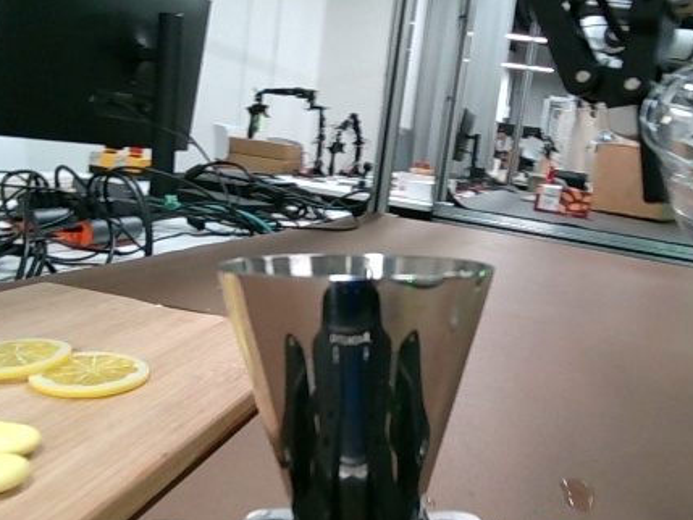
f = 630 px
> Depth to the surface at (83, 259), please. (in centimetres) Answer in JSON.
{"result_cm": 71.4}
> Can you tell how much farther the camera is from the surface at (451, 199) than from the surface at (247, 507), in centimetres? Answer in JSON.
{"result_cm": 193.2}
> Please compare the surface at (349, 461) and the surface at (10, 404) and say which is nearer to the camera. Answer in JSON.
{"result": "surface at (349, 461)"}
